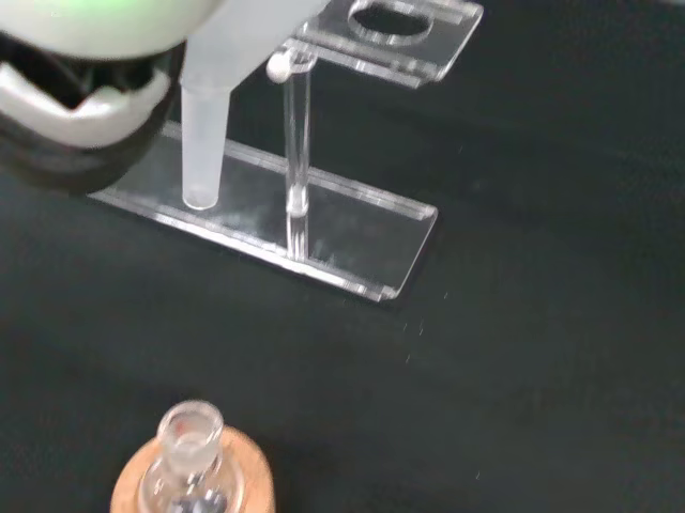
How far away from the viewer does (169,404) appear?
0.395 meters

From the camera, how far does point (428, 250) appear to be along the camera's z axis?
48.9 cm

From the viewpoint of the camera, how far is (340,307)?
0.449 m

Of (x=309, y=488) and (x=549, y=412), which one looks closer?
(x=309, y=488)

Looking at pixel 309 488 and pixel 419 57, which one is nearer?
pixel 419 57

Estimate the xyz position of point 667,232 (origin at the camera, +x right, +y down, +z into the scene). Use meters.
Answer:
(0.251, -0.020, 0.516)

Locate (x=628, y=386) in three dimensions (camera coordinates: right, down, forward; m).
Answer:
(0.180, 0.082, 0.421)

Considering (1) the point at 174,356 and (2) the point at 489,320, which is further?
(2) the point at 489,320

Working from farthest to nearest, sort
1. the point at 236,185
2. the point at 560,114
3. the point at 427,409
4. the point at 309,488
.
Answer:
the point at 560,114, the point at 236,185, the point at 427,409, the point at 309,488

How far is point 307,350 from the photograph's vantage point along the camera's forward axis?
42.5cm

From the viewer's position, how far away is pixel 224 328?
0.433 meters

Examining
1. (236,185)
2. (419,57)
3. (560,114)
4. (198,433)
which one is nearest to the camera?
(198,433)

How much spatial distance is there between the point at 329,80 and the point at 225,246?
231mm

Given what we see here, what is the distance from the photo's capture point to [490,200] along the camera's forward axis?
528 millimetres

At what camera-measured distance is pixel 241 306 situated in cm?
44.5

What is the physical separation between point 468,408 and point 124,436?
0.204 meters

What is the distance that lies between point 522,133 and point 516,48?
0.468 ft

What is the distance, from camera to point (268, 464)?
37.3 cm

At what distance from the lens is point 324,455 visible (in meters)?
0.378

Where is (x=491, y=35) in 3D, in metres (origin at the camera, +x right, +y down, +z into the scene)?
(0.155, -0.236, 0.699)

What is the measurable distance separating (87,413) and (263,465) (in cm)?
12.0

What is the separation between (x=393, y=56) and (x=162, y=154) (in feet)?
0.890

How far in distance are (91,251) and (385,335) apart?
0.218 meters
